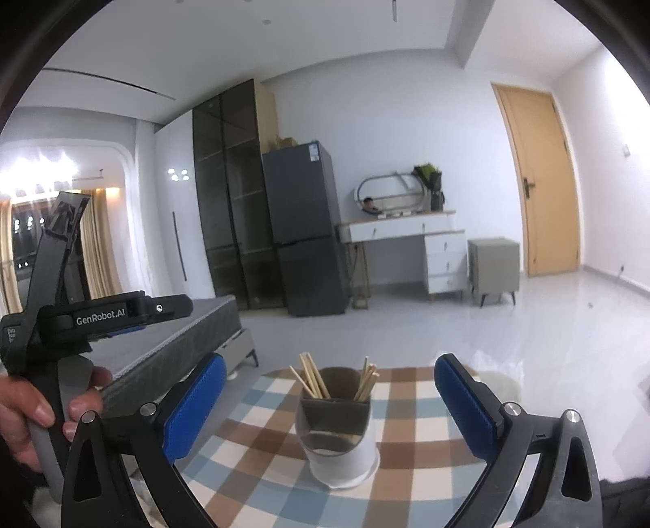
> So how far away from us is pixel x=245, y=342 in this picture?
~127 centimetres
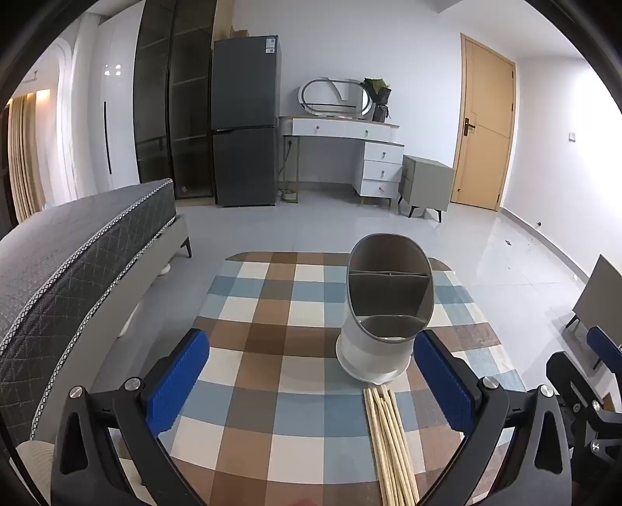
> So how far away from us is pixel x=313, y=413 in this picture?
~27 centimetres
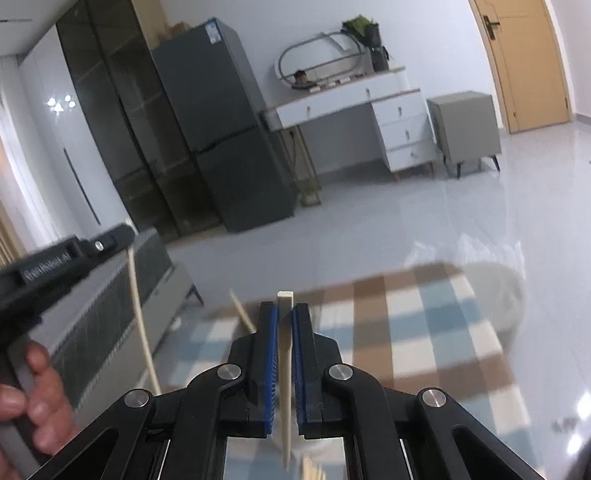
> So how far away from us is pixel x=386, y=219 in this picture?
~154 centimetres
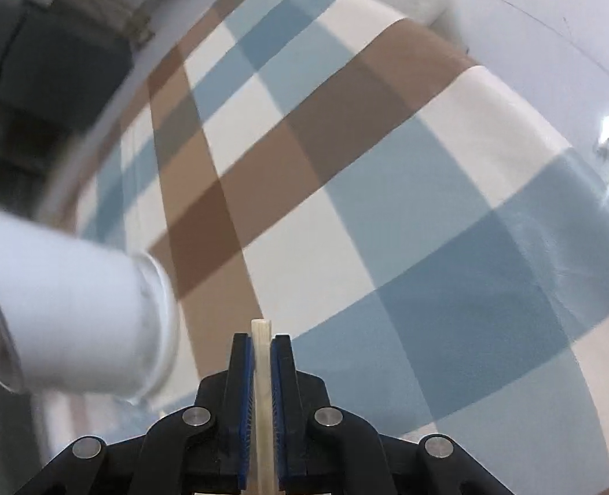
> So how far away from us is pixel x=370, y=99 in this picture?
~17 centimetres
